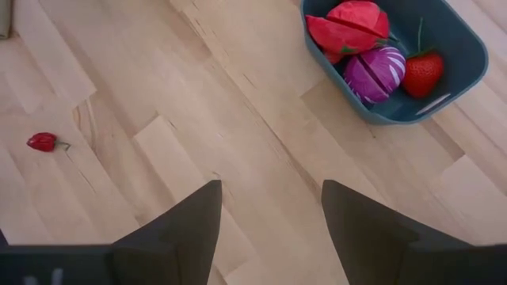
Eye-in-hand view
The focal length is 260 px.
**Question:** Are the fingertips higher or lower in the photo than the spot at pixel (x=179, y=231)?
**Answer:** Higher

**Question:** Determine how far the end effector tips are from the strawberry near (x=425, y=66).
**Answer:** 21.4cm

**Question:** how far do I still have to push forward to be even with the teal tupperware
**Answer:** 14.9cm

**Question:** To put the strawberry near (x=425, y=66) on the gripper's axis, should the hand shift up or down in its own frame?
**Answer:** Up

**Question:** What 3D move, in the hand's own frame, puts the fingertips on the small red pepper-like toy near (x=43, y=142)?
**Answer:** Left: 25.6cm / down: 4.7cm / forward: 18.4cm

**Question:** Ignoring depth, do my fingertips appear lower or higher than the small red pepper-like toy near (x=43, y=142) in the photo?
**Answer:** Lower

